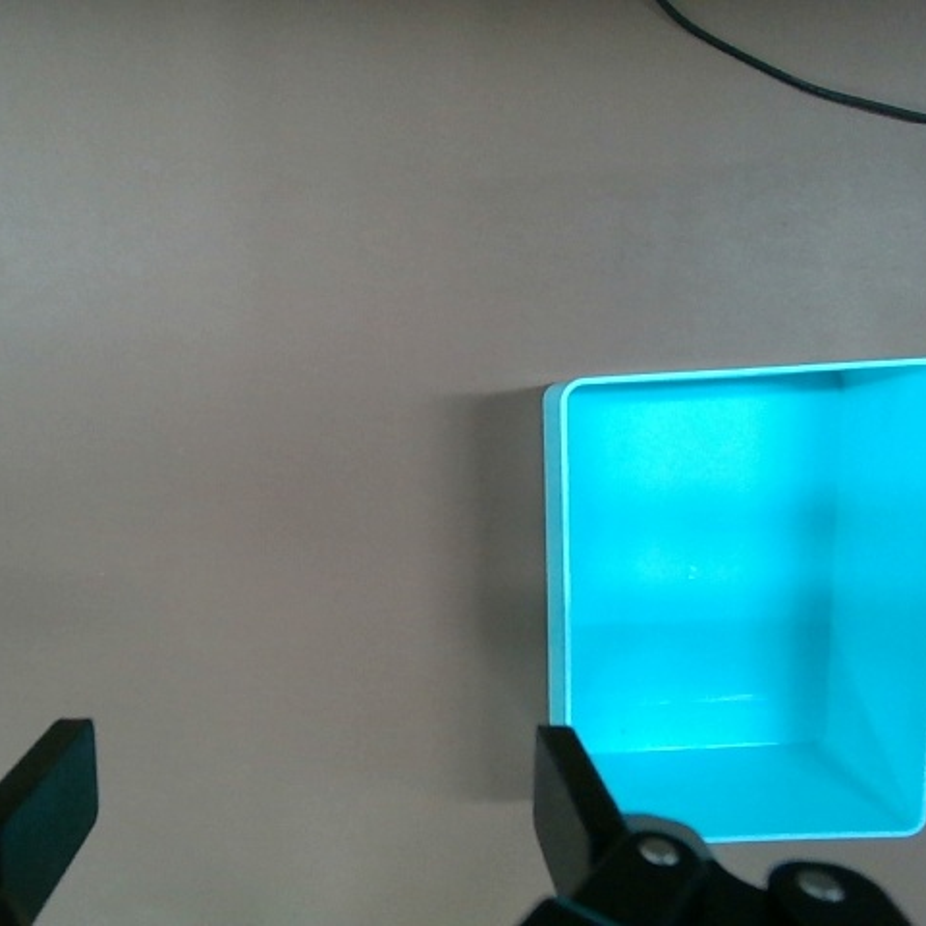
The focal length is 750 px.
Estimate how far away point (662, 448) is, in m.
0.553
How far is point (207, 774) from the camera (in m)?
0.603
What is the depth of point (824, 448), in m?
0.551
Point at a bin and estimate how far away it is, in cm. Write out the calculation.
Location: (743, 599)
Edges: (750, 368), (760, 839)
Span in pixels = sqrt((760 - 750)^2 + (839 - 368)^2) = 471 px
True span ≈ 32.4 cm
Distance from the camera = focal length * true span / span in pixels = 750 * 32.4 / 471 = 51.6 cm
